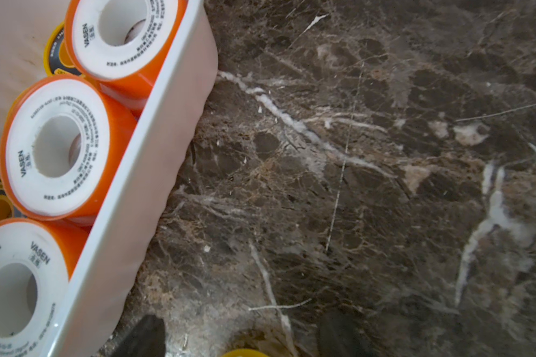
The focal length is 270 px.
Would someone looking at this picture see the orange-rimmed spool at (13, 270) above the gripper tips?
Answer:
Yes.
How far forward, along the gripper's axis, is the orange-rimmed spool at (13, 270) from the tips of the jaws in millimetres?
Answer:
38 millimetres.
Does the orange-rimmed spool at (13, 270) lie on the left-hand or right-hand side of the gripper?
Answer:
Left.
